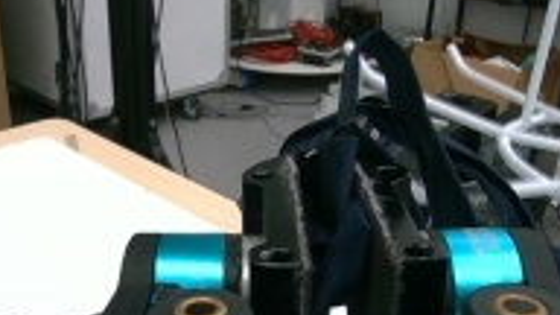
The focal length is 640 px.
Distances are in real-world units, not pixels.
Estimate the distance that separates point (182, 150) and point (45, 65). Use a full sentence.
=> Going straight from point (182, 150) to point (45, 65) covers 0.59 meters.
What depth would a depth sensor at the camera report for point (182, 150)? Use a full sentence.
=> Looking through the camera, point (182, 150) is about 2.36 meters away.
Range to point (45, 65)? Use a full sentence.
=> From the lens, point (45, 65) is about 2.31 meters away.
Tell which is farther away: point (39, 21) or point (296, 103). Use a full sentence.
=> In terms of distance to the camera, between point (39, 21) and point (296, 103) the larger belongs to point (296, 103).
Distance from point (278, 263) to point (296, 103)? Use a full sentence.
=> Between point (296, 103) and point (278, 263), the distance is 2.84 meters.
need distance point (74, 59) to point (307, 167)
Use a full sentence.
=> The real-world distance between point (74, 59) and point (307, 167) is approximately 1.39 meters.
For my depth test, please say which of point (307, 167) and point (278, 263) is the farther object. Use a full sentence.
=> Measured from the camera, the farther of point (307, 167) and point (278, 263) is point (307, 167).
